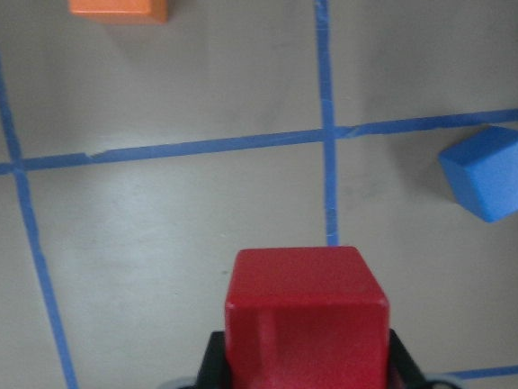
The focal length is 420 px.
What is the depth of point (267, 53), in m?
0.310
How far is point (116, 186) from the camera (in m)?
0.335
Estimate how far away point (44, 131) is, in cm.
32.2
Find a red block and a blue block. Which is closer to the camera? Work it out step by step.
Red block: pixel (308, 309), depth ≈ 12.5 cm
Blue block: pixel (495, 172), depth ≈ 28.7 cm
Depths: 12.5 < 28.7
Closer: red block
